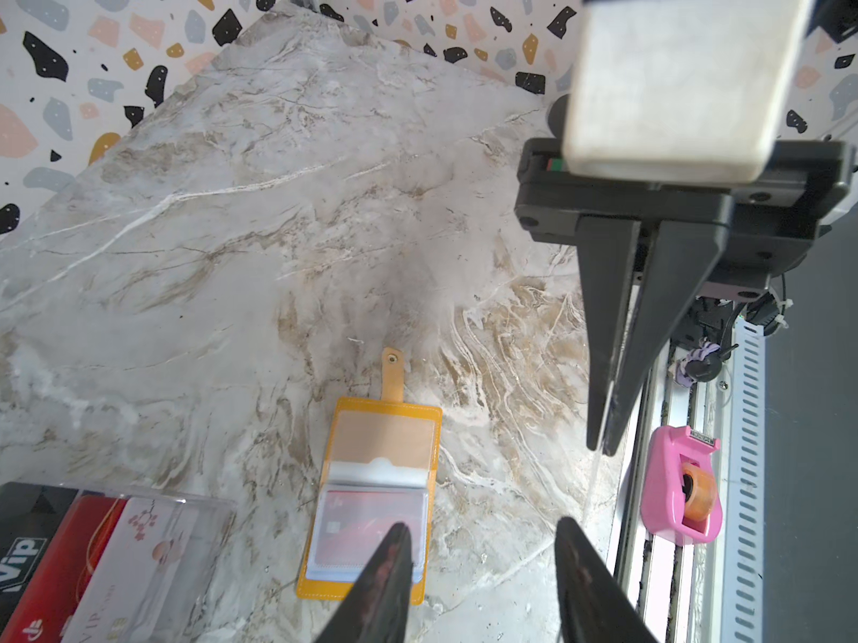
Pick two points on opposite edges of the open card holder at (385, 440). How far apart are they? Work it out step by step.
True span ≈ 10.2 cm
Edges: (322, 470), (434, 482)
Apparent span = √((434 - 322)² + (482 - 470)²) = 113 px
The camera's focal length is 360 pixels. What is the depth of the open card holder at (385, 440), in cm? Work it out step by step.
Distance = focal length · true span / apparent span = 360 · 10.2 / 113 = 32.5 cm
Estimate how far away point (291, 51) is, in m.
0.569
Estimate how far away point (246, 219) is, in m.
0.438
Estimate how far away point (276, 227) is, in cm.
43.8
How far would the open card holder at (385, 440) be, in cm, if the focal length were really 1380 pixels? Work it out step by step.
Distance = focal length · true span / apparent span = 1380 · 10.2 / 113 = 124.6 cm
